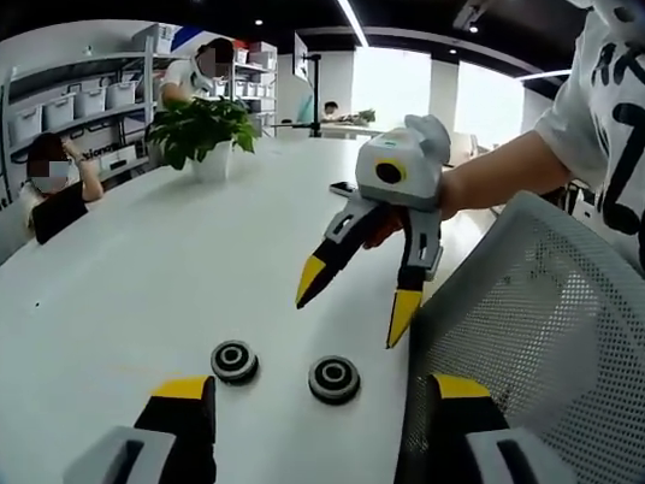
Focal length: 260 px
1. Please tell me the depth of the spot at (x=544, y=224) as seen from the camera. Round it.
0.15 m.
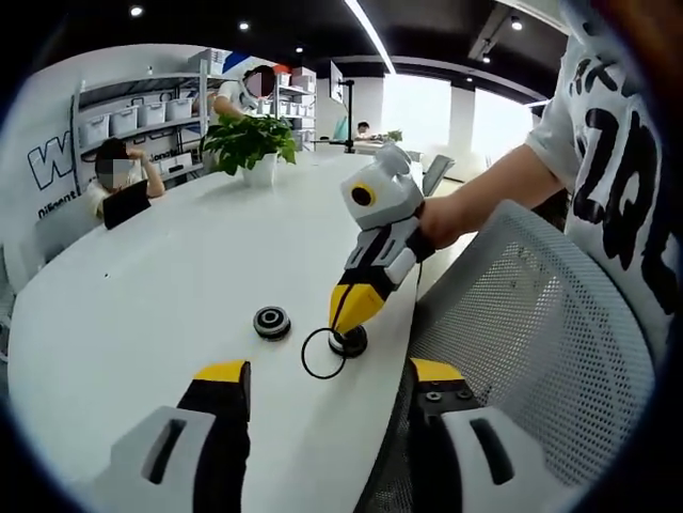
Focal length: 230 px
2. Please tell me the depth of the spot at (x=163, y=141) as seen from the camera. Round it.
1.79 m.
